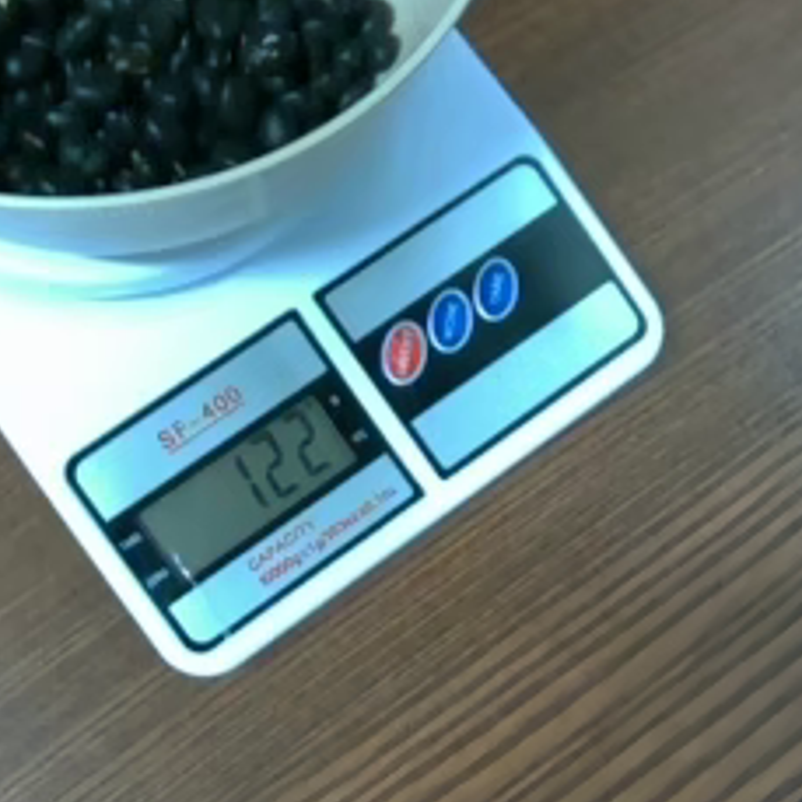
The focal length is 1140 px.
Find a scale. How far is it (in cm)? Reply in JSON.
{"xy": [257, 418], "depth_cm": 27.2}
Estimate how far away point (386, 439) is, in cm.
27.7
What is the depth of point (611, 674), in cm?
29.1
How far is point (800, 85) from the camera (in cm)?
32.2
